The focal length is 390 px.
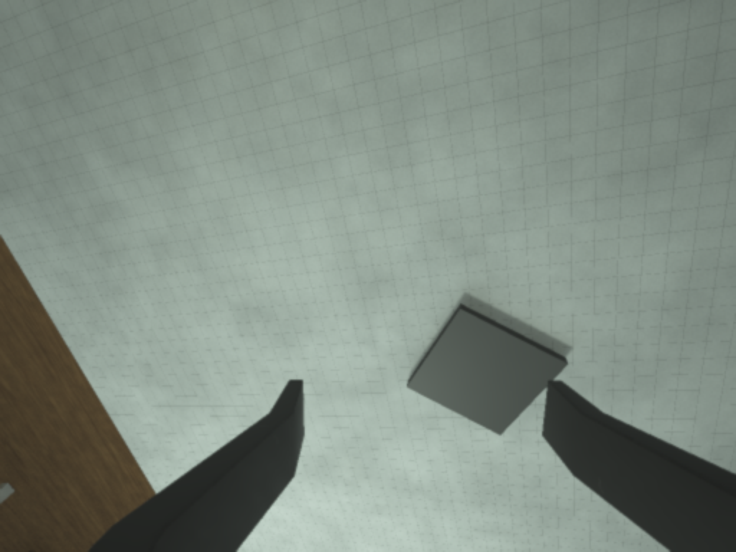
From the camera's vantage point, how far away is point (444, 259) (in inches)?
9.10

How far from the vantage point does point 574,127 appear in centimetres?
18.8

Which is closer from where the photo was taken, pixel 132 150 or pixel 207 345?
pixel 132 150

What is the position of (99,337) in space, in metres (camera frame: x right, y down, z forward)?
(-0.229, 0.052, 0.330)

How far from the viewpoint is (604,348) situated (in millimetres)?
232

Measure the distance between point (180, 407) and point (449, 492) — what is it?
9.56 inches

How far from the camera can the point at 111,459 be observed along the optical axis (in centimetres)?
178.0

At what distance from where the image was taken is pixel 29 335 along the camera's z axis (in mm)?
1531

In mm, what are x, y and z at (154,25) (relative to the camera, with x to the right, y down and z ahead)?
(-117, -137, 212)

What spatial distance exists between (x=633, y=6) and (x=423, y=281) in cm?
16.0

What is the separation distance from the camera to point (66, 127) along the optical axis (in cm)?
25.1

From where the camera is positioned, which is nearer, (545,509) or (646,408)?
(646,408)

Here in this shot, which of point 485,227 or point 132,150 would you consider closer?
point 485,227

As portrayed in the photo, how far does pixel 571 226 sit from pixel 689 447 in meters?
0.172

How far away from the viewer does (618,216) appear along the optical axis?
20.0cm

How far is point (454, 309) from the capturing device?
9.60 inches

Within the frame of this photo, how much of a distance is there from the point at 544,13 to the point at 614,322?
16.6cm
